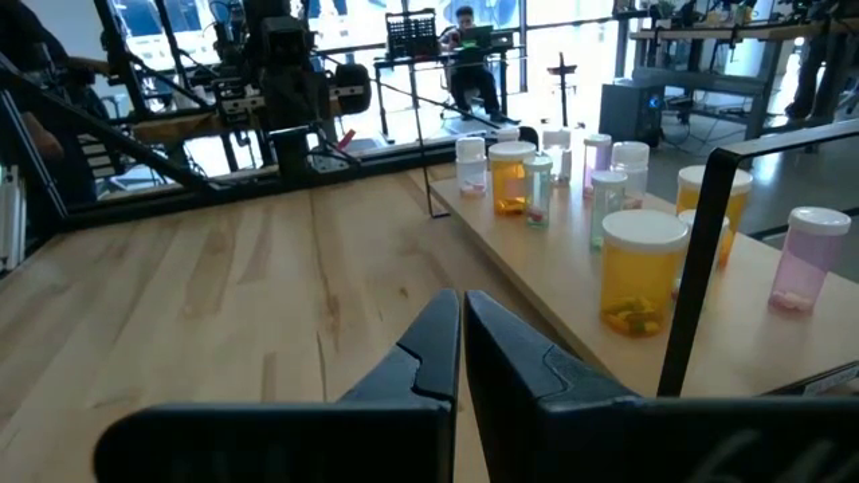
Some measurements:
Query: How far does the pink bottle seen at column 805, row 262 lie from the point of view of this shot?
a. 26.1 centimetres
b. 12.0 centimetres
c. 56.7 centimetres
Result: a.
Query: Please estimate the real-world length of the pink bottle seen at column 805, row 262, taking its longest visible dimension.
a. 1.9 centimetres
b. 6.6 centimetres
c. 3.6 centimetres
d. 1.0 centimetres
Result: b.
